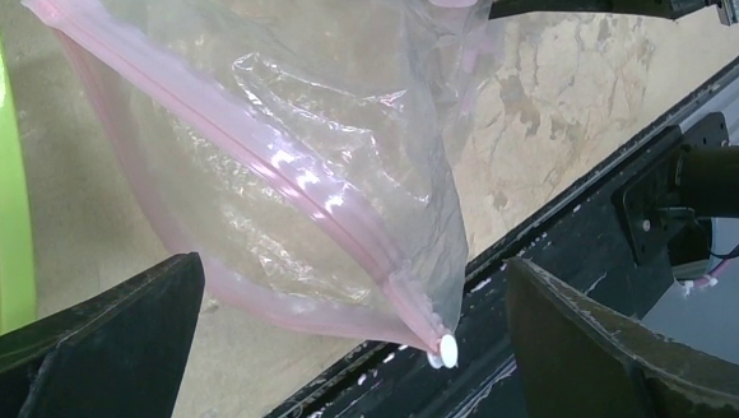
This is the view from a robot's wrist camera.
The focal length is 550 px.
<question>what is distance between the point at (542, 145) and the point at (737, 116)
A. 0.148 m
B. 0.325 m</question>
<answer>B. 0.325 m</answer>
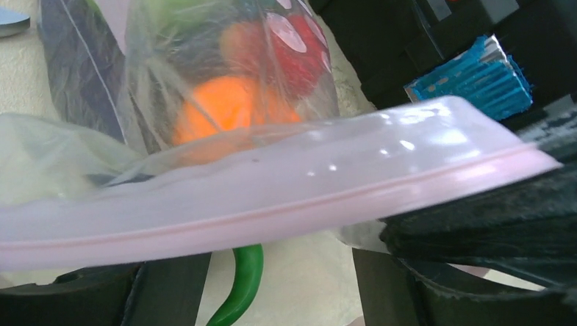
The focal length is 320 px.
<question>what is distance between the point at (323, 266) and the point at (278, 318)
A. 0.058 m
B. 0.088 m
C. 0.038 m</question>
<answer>A. 0.058 m</answer>
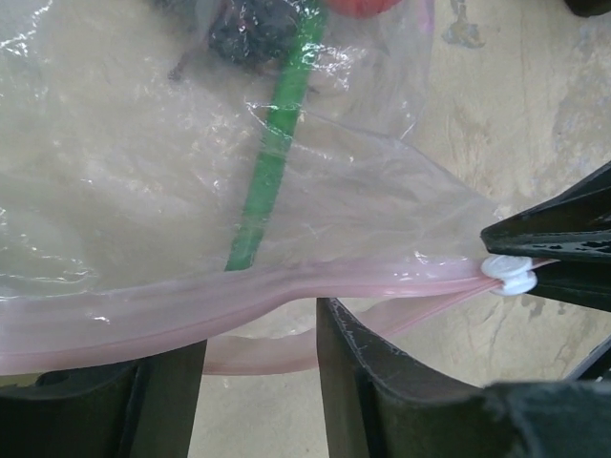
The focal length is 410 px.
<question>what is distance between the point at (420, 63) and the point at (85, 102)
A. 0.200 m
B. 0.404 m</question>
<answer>A. 0.200 m</answer>
